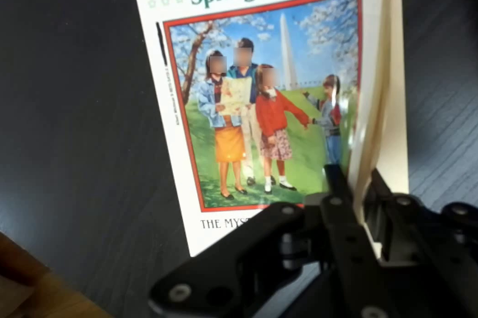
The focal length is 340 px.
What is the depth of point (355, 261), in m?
0.09
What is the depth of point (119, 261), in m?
0.23
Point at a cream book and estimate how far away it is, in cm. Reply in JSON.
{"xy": [273, 58], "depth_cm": 17.7}
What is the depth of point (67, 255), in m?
0.24
